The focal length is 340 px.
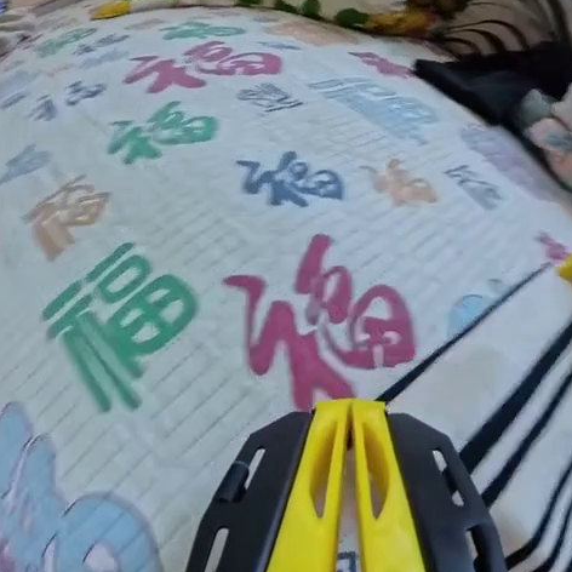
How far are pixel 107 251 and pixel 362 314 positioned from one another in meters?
0.20

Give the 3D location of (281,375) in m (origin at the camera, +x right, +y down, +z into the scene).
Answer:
(-0.003, 0.053, 0.203)

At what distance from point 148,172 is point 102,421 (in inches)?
8.53

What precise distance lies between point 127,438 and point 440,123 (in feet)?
1.71

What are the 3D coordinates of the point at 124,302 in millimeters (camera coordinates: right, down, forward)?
(-111, 5, 226)

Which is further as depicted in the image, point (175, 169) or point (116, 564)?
point (175, 169)

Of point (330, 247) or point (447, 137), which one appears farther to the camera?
point (447, 137)

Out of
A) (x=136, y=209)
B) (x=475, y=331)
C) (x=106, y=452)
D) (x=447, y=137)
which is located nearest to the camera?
(x=106, y=452)

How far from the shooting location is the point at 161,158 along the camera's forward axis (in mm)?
315

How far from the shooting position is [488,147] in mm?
439

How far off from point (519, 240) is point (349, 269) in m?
0.21

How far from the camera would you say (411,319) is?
235 mm

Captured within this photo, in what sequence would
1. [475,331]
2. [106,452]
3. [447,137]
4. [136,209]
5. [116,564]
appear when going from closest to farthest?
1. [116,564]
2. [106,452]
3. [475,331]
4. [136,209]
5. [447,137]

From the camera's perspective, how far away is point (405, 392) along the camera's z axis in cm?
19.9

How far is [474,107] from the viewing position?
1.669 feet

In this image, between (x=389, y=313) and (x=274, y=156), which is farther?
(x=274, y=156)

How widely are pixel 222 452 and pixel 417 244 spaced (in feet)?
0.74

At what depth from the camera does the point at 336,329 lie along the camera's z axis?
224 millimetres

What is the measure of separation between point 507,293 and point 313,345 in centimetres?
19.0

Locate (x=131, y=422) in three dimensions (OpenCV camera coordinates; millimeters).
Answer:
(-94, 73, 182)

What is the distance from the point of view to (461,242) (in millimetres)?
294

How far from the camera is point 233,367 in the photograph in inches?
8.04

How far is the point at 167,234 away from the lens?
0.26 meters
